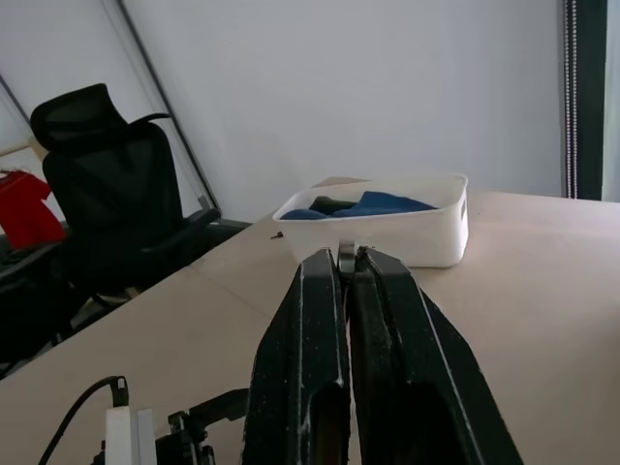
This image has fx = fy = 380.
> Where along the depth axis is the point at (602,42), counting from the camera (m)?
About 0.619m.
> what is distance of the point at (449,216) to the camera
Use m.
The camera is 0.445m from the point at (449,216).
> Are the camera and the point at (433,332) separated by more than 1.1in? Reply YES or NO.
YES.
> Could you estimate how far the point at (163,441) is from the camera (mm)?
258mm from the camera.
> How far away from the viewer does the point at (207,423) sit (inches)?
Roughly 11.3in from the viewpoint.
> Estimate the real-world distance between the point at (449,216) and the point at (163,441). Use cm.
My estimate is 36.1cm.
